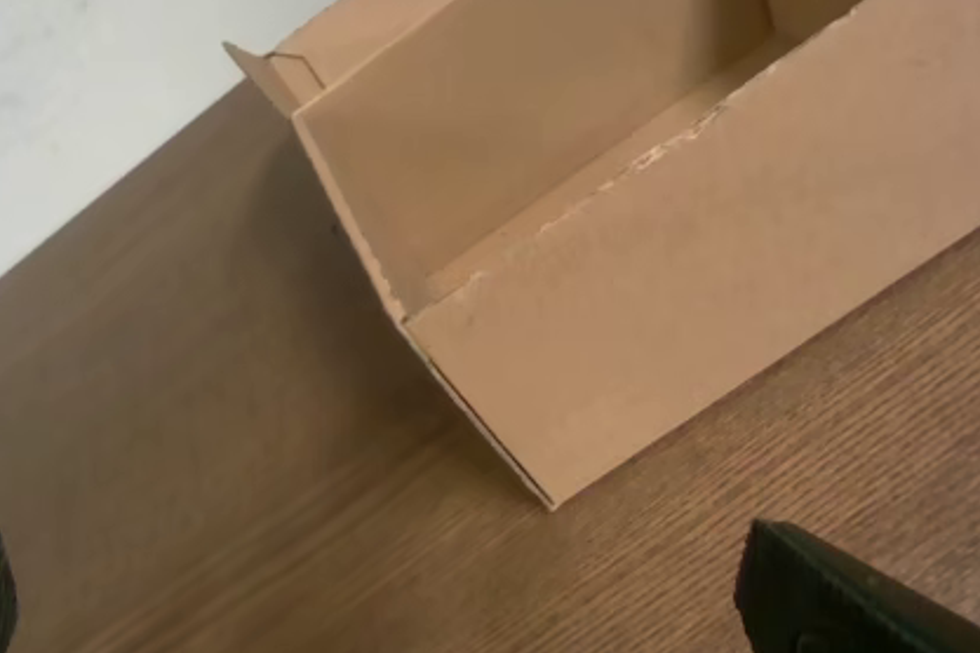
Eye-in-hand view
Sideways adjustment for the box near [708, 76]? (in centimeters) For the box near [708, 76]: 14.0 cm to the right.
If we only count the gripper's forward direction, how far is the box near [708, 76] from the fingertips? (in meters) 0.265 m along the approach axis.
